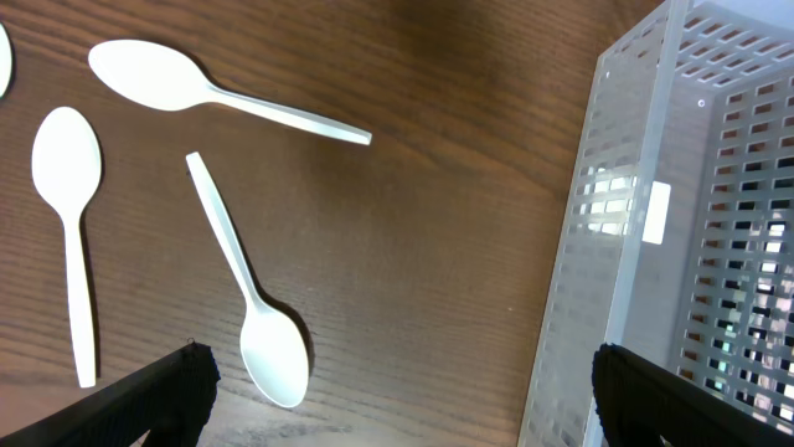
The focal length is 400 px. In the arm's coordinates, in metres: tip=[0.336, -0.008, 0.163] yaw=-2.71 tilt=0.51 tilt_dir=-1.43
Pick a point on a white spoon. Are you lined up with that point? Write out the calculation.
White spoon: at (67, 157)
Going straight down, the gripper lands at: (354, 283)
Error right in the picture ~ -0.177 m
Error up in the picture ~ 0.077 m
Picture right, in the arm's axes = (cos(yaw), sin(yaw)) = (cos(-2.71), sin(-2.71)) = (-0.908, -0.418)
Picture up, in the arm's axes = (-sin(yaw), cos(yaw)) = (0.418, -0.908)
Move = error right * picture right + error up * picture up = -0.177 * (-0.908, -0.418) + 0.077 * (0.418, -0.908) = (0.193, 0.004) m
Goal = tip + move = (0.336, -0.008) + (0.193, 0.004) = (0.529, -0.004) m
Length of the move = sqrt(0.193**2 + 0.004**2) = 0.193 m
Lined up (within 0.02 m)? 0.193 >= 0.02, so no
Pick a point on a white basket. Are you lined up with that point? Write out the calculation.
White basket: at (674, 277)
Going straight down, the gripper lands at: (354, 283)
Error right in the picture ~ 0.237 m
Error up in the picture ~ 0.004 m
Picture right, in the arm's axes = (cos(yaw), sin(yaw)) = (cos(-2.71), sin(-2.71)) = (-0.908, -0.418)
Picture up, in the arm's axes = (-sin(yaw), cos(yaw)) = (0.418, -0.908)
Move = error right * picture right + error up * picture up = 0.237 * (-0.908, -0.418) + 0.004 * (0.418, -0.908) = (-0.214, -0.103) m
Goal = tip + move = (0.336, -0.008) + (-0.214, -0.103) = (0.122, -0.111) m
Length of the move = sqrt((-0.214)**2 + (-0.103)**2) = 0.237 m
Lined up (within 0.02 m)? 0.237 >= 0.02, so no
